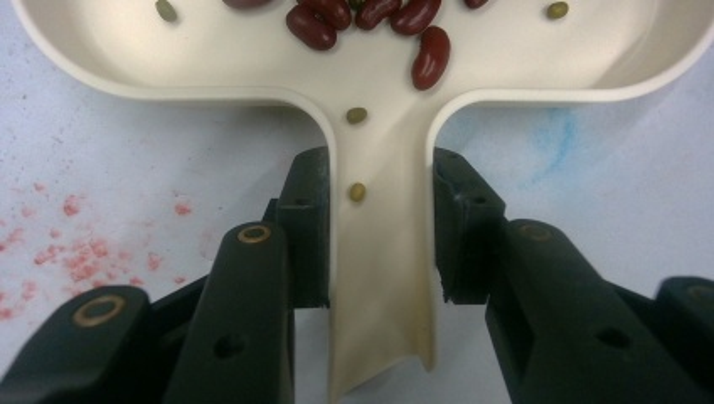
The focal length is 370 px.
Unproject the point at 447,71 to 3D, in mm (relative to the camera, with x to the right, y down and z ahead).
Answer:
(25, -36, 102)

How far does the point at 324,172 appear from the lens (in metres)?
0.09

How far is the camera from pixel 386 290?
101 mm

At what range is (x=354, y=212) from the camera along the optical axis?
0.10 m

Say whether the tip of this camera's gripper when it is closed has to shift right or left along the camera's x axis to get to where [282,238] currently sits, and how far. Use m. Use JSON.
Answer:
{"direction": "left", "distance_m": 0.019}

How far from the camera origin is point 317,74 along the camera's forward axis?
0.10 meters

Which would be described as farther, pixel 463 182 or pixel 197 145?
pixel 197 145

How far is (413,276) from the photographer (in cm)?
10.1

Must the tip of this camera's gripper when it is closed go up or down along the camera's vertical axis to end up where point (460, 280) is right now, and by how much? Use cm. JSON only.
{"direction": "down", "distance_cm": 2.1}

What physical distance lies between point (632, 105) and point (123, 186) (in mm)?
155

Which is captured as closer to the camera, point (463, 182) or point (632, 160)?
point (463, 182)

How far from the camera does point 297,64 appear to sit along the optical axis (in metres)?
0.10

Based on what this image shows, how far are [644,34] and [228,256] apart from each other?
0.395ft

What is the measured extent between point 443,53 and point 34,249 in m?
0.13

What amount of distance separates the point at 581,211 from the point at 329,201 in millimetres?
80

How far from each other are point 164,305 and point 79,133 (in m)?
0.07

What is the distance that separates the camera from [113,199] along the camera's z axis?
0.11 m

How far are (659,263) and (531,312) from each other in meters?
0.09

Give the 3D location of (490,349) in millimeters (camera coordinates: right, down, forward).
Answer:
(42, 46, 113)

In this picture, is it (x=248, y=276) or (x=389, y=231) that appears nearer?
(x=248, y=276)

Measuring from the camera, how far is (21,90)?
0.10 m

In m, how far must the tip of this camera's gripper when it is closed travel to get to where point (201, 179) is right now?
0.05

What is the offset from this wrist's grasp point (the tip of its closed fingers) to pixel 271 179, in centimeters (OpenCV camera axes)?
(-3.0, -0.2, 0.1)

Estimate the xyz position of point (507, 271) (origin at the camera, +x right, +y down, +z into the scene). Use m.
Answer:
(0.028, 0.013, 0.068)

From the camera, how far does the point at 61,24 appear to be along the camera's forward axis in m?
0.09
